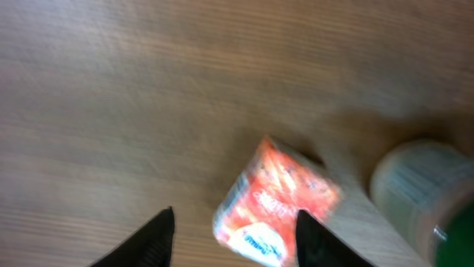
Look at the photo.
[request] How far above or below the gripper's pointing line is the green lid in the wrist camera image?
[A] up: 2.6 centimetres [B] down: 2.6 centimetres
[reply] B
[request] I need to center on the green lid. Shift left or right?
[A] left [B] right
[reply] B
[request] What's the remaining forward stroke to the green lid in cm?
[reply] 0.6 centimetres
